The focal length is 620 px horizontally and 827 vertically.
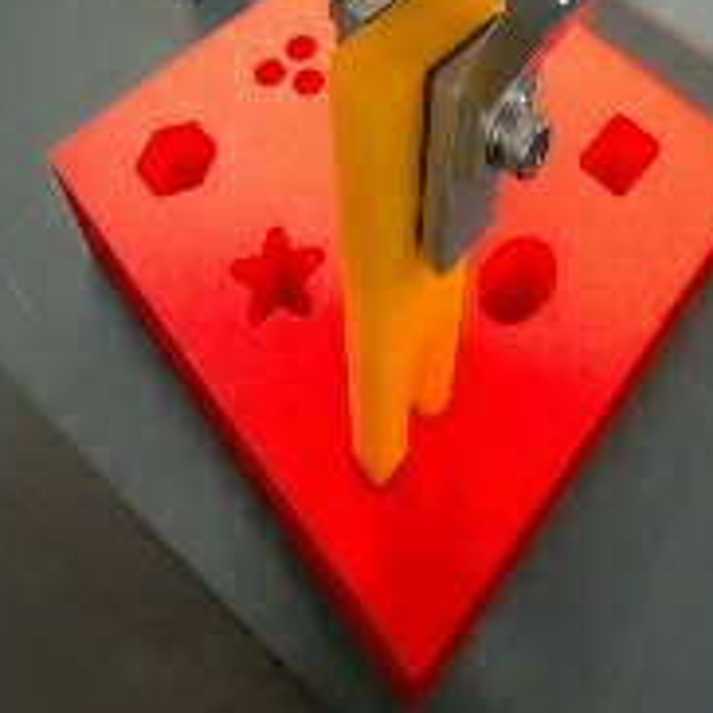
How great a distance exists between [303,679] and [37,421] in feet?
0.455

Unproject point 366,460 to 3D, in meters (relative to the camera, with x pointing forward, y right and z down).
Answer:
(0.202, 0.003, 0.025)

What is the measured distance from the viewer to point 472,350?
0.227 meters

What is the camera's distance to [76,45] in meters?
0.387

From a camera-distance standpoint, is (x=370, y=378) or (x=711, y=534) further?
(x=711, y=534)

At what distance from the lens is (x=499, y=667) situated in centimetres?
22.8

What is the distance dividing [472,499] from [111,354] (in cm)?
18.0

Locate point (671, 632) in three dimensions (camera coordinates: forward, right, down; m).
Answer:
(0.231, 0.120, 0.079)

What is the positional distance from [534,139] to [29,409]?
240 millimetres

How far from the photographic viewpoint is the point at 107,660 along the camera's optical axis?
0.193 m

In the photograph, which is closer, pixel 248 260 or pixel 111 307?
pixel 248 260

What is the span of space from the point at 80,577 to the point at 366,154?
0.158m

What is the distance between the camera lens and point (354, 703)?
0.742ft

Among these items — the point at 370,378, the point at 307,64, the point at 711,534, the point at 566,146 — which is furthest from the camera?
the point at 307,64

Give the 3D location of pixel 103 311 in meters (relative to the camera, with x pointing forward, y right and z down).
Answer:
(0.302, -0.122, -0.017)

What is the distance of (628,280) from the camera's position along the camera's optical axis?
23.8cm

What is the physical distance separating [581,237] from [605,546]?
0.311 feet

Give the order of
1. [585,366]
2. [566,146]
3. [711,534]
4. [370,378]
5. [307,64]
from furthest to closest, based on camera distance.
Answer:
[307,64] → [566,146] → [711,534] → [585,366] → [370,378]

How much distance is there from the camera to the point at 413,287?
15.0 cm

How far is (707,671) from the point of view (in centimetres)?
22.5

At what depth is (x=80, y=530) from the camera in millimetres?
229

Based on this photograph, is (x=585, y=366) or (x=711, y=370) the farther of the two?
(x=711, y=370)

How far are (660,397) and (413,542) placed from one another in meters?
0.142
